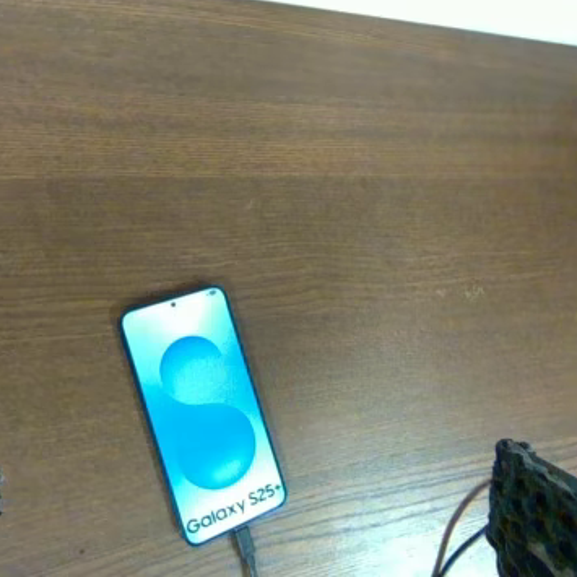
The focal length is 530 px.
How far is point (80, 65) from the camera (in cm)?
36.1
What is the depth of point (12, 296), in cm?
32.5
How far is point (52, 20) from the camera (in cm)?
35.9
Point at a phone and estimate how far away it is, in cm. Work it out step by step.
Location: (194, 382)
Edge pixels: (168, 299), (238, 526)
Apparent size = sqrt((238 - 168)^2 + (526 - 299)^2) = 238 px
True size ≈ 15.7 cm
Depth = focal length * true size / apparent size = 530 * 15.7 / 238 = 35.0 cm
